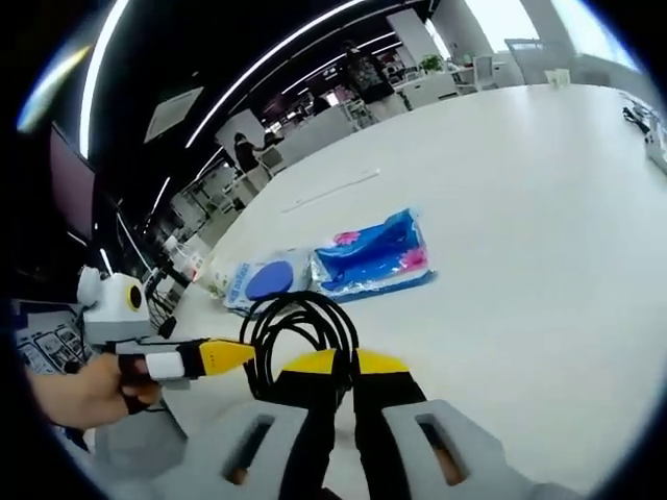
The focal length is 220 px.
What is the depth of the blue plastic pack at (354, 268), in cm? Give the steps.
Real size ≈ 13.8 cm
Edge pixels: (311, 284), (425, 242)
Size in pixels = √((425 − 311)² + (284 − 242)²) = 121 px
Distance from the camera = focal length × real size ÷ size in pixels = 220 × 13.8 ÷ 121 = 25.1 cm
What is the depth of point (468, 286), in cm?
17.2
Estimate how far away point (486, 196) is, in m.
0.231
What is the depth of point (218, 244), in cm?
82.3
